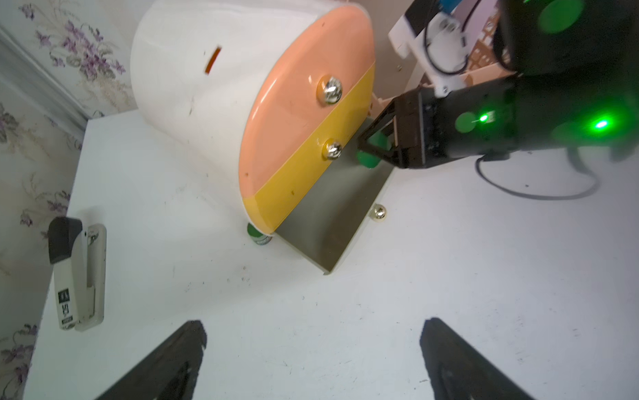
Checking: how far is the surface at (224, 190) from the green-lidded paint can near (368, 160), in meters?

0.171 m

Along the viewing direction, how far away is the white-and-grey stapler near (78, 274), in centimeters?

30.8 cm

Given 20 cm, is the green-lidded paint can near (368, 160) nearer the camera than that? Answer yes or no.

no

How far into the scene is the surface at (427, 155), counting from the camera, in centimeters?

20.9 cm

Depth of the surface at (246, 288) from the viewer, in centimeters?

33.0 cm

